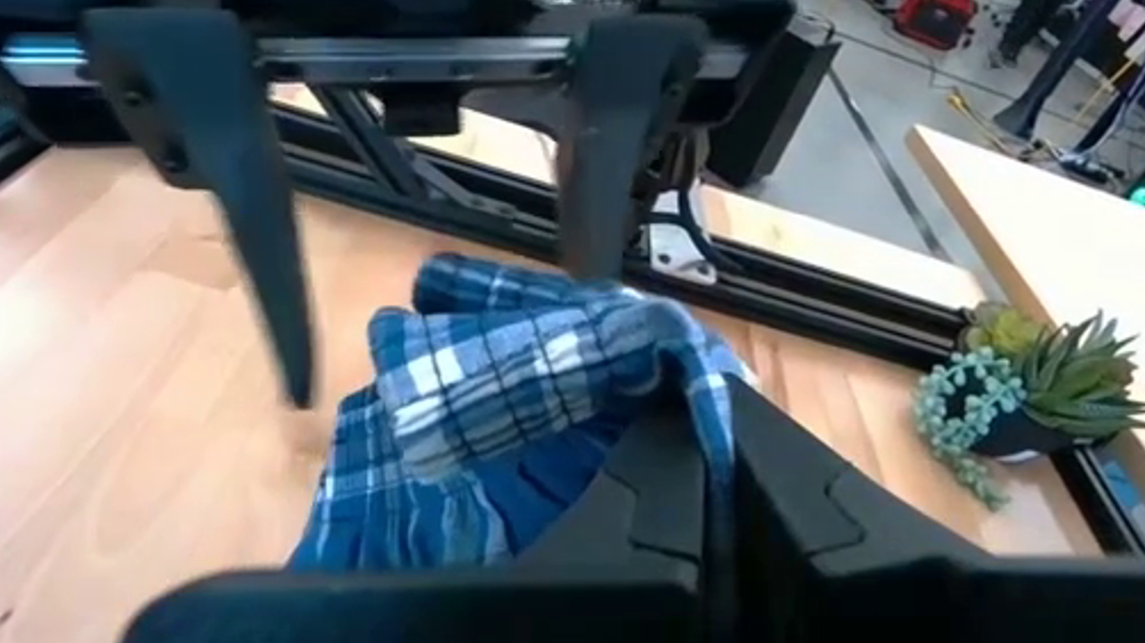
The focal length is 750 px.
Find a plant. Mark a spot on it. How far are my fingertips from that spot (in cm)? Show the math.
Where the fingertips would meet: at (692, 423), depth: about 10.9 cm
Plant: at (1075, 368), depth: about 46.4 cm
Ahead = object depth - fingertip depth = 46.4 - 10.9 = 35.5 cm
Right of the fingertips: about 27.6 cm
Down from the fingertips: about 2.7 cm
Distance = sqrt(ahead^2 + right^2 + down^2) = sqrt(35.5^2 + 27.6^2 + 2.7^2) = 45.0 cm
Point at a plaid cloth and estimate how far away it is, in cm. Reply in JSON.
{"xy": [528, 356], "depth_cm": 11.0}
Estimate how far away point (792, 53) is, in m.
2.38
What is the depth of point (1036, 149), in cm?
390.3
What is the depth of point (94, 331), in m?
0.36
